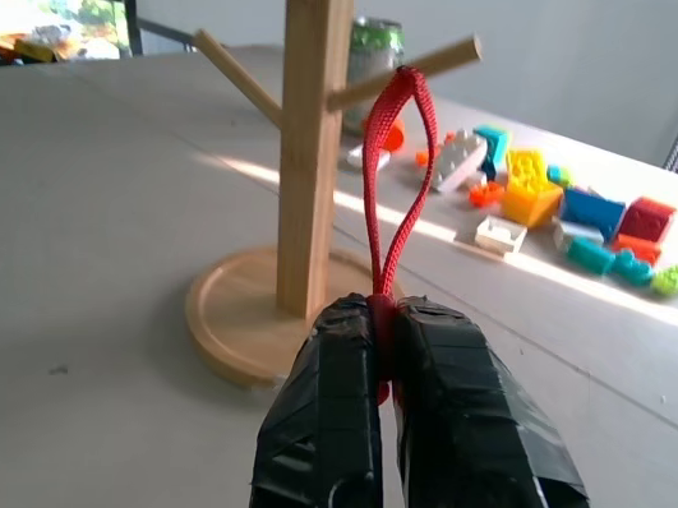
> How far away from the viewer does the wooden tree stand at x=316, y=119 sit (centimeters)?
21.9
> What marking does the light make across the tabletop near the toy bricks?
A bright diagonal streak
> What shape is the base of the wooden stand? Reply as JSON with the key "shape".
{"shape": "round"}
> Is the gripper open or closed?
The gripper is closed, pinching the red cord.
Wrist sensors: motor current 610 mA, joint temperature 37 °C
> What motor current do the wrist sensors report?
610 mA
